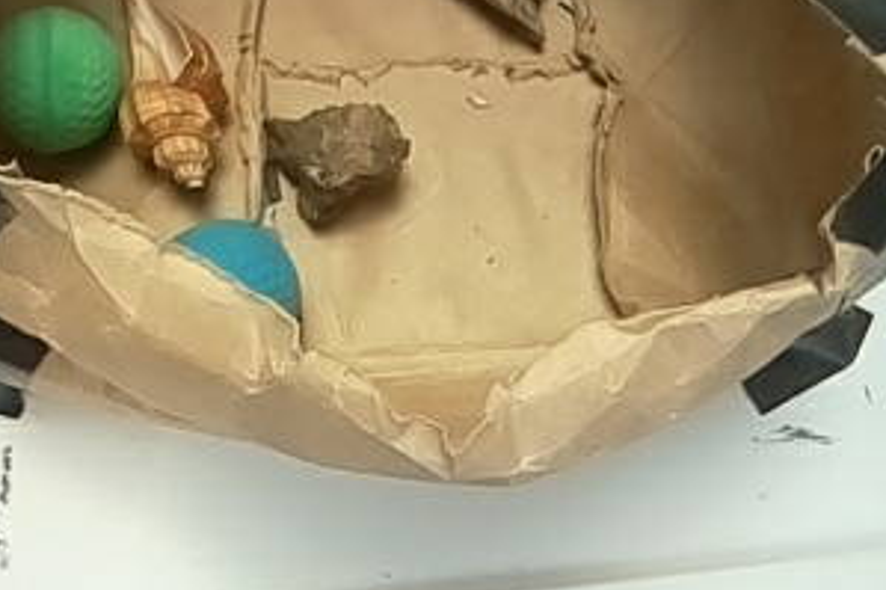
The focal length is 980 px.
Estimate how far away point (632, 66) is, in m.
0.30
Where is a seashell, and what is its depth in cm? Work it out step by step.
Position in the image: (173, 111)
Edges: (131, 74), (220, 74)
Size in the image = 220 - 131 = 89 px
Physical size ≈ 2.6 cm
Distance from the camera = focal length · physical size / size in the image = 980 · 2.6 / 89 = 28.6 cm
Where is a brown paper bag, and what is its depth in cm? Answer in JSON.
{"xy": [635, 203], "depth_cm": 29.4}
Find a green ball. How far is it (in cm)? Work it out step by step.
Position in the image: (54, 69)
Edges: (54, 7), (54, 152)
Size in the image = 152 - 7 = 145 px
Physical size ≈ 4.0 cm
Distance from the camera = focal length · physical size / size in the image = 980 · 4.0 / 145 = 27.0 cm
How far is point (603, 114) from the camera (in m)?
0.30
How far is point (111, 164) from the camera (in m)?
0.30
